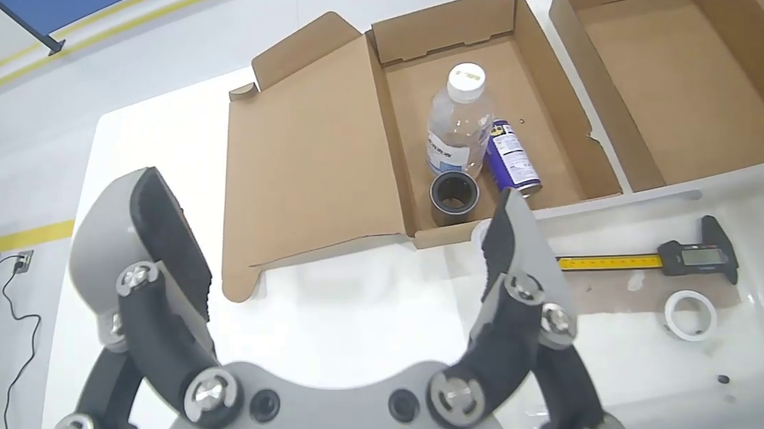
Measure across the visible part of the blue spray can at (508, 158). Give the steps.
True size ~ 4.3 cm
Endpoints: (489, 169), (524, 151)
Size in pixels = sqrt((524 - 489)**2 + (169 - 151)**2) = 39 px
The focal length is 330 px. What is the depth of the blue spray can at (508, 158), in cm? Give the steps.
Depth = focal length * true size / size in pixels = 330 * 4.3 / 39 = 36.4 cm
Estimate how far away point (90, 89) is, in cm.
221.9
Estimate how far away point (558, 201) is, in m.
0.383
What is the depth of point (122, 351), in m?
0.080
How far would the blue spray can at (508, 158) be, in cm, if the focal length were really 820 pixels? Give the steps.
Depth = focal length * true size / size in pixels = 820 * 4.3 / 39 = 90.4 cm
